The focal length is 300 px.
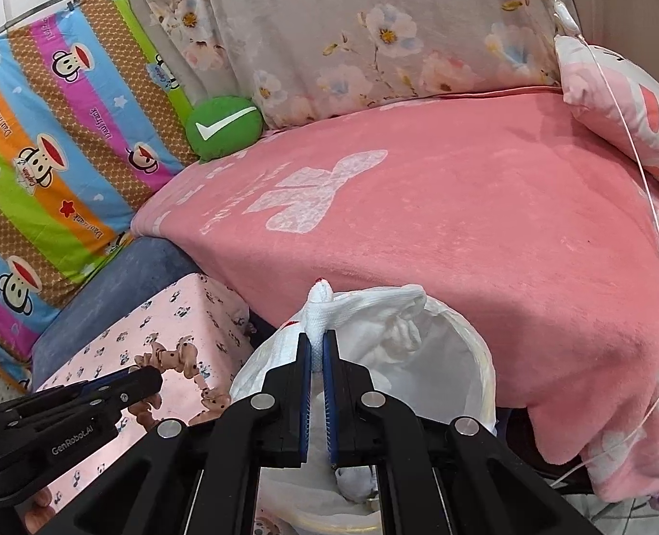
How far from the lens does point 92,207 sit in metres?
0.853

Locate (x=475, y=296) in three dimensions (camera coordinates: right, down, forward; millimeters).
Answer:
(136, 26, 255)

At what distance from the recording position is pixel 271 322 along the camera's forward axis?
610mm

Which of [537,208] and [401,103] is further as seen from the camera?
[401,103]

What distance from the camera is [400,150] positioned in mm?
525

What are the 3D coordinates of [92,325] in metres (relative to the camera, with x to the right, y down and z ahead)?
(-0.663, 0.161, 0.636)

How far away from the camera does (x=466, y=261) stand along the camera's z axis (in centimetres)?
27.8

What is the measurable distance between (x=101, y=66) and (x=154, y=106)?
32.6cm

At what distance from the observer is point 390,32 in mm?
624

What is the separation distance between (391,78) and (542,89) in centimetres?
44.6

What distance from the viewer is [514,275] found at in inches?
9.53

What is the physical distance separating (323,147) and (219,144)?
66.0 centimetres

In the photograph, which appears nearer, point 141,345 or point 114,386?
point 114,386

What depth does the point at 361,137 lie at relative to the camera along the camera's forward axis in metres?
0.663

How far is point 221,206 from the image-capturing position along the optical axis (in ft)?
2.127

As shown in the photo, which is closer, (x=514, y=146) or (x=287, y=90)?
(x=514, y=146)

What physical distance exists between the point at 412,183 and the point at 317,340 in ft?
1.157
